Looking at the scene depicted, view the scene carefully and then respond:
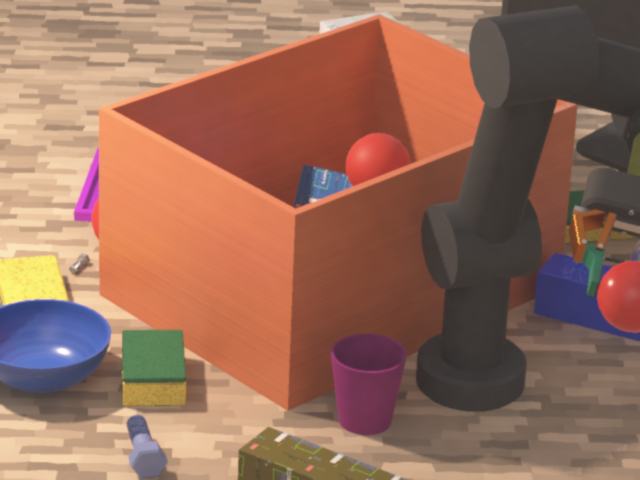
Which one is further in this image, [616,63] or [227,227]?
[227,227]

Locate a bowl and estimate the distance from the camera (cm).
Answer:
(50, 344), 261.3 cm

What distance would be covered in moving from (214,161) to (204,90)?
9.1 centimetres

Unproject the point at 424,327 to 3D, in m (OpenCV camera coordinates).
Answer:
(0.108, 0.090, 2.642)

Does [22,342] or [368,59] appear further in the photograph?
[368,59]

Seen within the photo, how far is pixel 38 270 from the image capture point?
8.910ft

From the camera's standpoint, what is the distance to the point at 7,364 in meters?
2.50

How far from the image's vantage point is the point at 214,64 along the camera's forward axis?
326.3cm

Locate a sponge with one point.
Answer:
[153,368]

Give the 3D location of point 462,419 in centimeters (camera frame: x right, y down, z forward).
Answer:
(14.1, 17.8, 253.7)

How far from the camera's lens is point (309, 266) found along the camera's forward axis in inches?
97.56

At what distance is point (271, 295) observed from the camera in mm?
2501

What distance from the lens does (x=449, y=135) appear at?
283.0 cm

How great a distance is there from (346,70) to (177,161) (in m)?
0.37

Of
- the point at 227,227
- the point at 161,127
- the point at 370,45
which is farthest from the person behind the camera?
the point at 370,45

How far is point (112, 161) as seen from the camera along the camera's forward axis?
2635 mm

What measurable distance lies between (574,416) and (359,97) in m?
0.52

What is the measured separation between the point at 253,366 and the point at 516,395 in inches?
10.44

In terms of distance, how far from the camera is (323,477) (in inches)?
93.19
